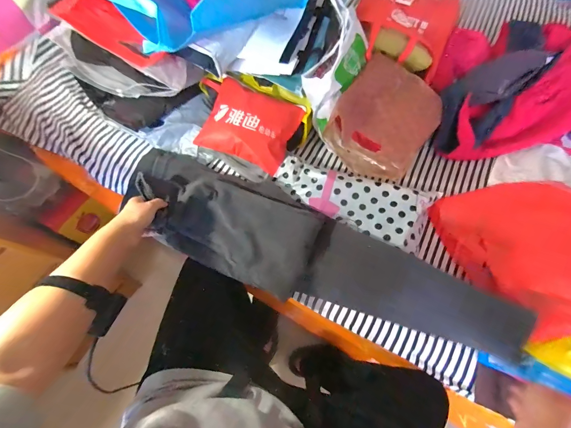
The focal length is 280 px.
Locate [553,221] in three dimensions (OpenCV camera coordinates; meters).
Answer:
(0.632, 0.018, 0.656)

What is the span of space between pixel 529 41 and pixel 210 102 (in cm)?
104.0

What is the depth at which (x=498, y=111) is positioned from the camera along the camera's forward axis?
80.0 centimetres

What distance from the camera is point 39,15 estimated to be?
0.80 meters

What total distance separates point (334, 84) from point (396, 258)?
431 mm

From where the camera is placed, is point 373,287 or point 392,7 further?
point 392,7

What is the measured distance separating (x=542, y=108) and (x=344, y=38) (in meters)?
0.65

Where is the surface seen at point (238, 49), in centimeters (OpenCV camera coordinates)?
(-11.3, -39.7, 67.0)

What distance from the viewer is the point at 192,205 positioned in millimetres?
638

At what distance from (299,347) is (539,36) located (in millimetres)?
1187

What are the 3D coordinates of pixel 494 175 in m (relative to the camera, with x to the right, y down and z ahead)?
(0.597, -0.109, 0.791)

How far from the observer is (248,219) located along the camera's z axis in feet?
2.14

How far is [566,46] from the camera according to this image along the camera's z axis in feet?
2.72

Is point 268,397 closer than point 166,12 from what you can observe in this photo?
Yes

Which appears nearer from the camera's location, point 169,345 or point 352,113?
point 169,345

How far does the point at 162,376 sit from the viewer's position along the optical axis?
0.48 meters

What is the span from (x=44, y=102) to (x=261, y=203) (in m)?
0.69

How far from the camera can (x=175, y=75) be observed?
25.17 inches

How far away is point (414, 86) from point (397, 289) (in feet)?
1.74

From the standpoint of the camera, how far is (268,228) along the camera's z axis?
2.113ft

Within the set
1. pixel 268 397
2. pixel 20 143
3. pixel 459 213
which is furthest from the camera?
pixel 20 143

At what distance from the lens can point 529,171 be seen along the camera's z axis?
79.4 centimetres

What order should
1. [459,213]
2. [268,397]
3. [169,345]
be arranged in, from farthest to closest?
[459,213]
[169,345]
[268,397]
